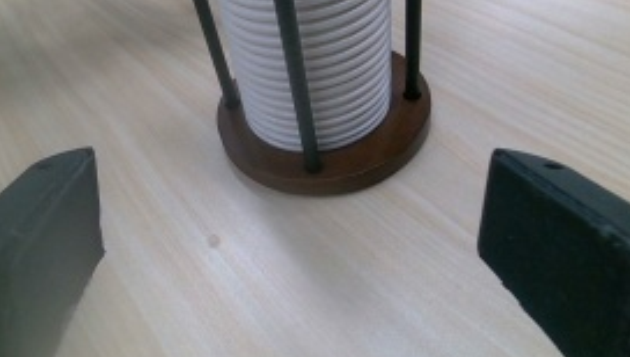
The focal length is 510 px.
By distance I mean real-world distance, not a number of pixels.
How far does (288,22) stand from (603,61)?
18.3 cm

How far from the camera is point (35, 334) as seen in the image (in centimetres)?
6.7

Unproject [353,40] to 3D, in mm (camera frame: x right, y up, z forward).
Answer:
(14, 53, 195)

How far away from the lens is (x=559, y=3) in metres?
0.303

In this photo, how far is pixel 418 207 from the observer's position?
22.5 cm

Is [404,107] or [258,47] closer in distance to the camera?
[258,47]

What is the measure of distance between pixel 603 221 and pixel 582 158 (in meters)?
0.172

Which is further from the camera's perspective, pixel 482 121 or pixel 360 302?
pixel 482 121

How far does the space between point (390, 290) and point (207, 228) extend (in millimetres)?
84

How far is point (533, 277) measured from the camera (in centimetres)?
9.1

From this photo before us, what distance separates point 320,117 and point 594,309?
0.151m

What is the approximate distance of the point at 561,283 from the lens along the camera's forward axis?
0.085m

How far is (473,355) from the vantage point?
18.5 cm

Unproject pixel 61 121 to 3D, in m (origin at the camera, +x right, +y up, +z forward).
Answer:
(-0.155, 0.034, 0.287)

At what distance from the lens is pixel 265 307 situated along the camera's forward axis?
20.2 centimetres

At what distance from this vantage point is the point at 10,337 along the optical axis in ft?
0.204

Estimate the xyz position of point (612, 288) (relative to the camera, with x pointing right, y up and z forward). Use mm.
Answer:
(40, -15, 75)

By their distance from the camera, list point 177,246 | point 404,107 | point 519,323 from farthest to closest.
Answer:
point 404,107, point 177,246, point 519,323

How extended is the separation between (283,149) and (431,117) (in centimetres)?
7.7

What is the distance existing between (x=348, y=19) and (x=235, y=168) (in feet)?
0.320

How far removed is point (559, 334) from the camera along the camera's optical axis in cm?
8.6

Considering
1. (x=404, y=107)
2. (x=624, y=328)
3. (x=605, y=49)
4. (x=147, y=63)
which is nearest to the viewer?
(x=624, y=328)
